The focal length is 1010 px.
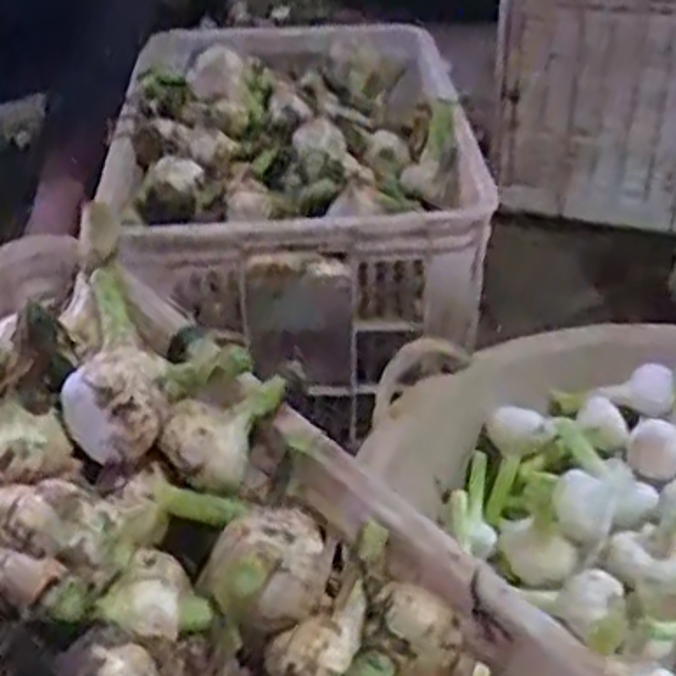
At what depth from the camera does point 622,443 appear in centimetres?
84.9

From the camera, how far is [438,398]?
3.065ft

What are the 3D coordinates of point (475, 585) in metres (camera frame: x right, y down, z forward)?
(0.066, 0.120, 0.491)

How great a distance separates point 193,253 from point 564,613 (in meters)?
0.406

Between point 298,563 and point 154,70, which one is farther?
point 154,70

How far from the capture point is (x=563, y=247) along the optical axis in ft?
4.433

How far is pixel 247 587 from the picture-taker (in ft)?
1.386

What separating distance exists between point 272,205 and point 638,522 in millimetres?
407

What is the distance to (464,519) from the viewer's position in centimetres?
83.4

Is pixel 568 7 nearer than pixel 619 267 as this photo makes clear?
Yes

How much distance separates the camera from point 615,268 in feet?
4.456

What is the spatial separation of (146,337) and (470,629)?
0.822 ft

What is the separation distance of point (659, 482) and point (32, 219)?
0.827 meters

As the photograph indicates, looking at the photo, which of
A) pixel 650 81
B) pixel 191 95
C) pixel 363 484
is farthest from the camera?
pixel 650 81

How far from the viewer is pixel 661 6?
1078 mm

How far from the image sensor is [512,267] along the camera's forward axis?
132.5 centimetres

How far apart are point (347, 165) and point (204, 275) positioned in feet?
0.603

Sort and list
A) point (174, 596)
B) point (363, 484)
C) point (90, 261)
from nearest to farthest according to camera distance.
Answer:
point (174, 596)
point (363, 484)
point (90, 261)

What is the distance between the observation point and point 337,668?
1.553 ft

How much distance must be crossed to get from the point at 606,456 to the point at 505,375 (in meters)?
0.116

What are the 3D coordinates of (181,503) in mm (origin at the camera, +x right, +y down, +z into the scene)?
(-80, 85, 513)

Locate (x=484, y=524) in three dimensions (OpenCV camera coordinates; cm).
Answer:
(12.0, 15.3, 83.5)

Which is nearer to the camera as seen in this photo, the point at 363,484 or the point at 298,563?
the point at 298,563
